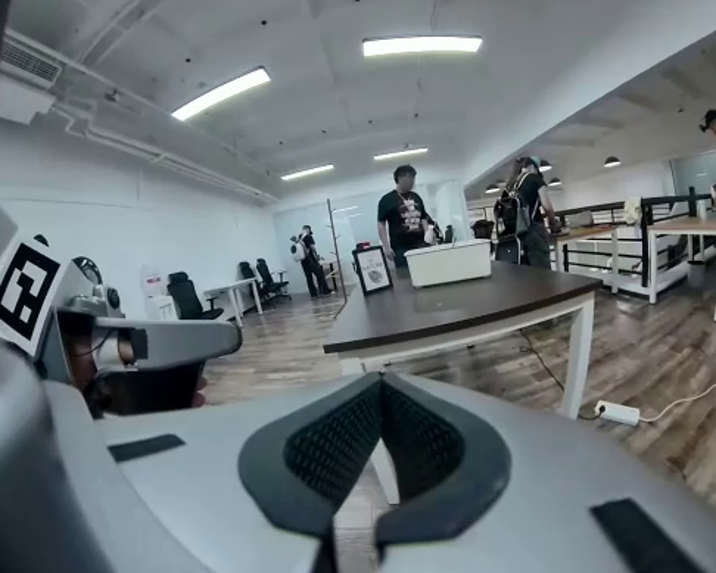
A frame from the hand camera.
Is the distance from the camera to the point at (214, 276) smaller than the distance from the camera to the point at (265, 212)? Yes or no? -> Yes
Point to the basket. If something is missing from the image, reply "not visible". -> (447, 261)
